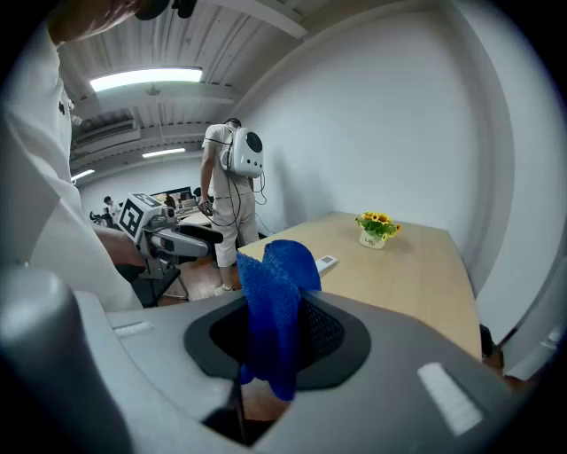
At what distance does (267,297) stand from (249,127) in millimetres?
2770

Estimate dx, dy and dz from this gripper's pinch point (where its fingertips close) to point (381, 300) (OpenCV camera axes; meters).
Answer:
(0.298, 0.168, 0.208)

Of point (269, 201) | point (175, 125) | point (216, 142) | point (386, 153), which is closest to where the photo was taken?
point (386, 153)

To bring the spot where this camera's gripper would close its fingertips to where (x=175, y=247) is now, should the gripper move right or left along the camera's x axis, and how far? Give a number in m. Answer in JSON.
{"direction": "left", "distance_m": 0.165}

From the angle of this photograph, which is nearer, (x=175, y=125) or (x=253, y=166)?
(x=253, y=166)

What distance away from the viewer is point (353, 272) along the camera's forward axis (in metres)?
0.45

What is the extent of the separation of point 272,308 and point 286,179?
176.6 cm

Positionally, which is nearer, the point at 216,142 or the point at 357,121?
the point at 357,121

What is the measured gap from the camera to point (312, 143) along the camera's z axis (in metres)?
1.28

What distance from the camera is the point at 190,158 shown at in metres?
4.58

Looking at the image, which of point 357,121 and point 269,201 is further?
point 269,201

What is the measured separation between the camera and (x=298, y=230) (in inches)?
35.10

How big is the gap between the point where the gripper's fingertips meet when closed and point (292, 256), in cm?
3.1

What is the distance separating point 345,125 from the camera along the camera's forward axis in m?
0.95

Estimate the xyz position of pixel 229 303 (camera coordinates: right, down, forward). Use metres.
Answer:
(-0.034, 0.049, 0.074)

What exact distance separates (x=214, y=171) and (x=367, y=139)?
1.36m

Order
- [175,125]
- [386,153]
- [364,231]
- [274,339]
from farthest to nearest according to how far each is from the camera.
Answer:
[175,125] > [386,153] > [364,231] > [274,339]

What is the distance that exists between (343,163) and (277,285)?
1.29 metres

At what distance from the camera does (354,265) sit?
48.5cm

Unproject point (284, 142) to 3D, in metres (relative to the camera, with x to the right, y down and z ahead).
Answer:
(0.025, -1.076, 1.572)

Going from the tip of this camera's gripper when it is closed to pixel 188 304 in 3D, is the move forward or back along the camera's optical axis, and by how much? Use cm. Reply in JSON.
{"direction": "back", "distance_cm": 4.1}

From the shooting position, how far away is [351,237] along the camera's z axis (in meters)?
0.71

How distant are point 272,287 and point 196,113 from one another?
5.08 m

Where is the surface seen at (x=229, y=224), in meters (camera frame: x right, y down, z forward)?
(-0.526, -0.008, 1.255)

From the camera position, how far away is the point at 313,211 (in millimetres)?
1509

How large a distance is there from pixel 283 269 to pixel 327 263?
1.547ft

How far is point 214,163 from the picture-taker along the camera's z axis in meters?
1.11
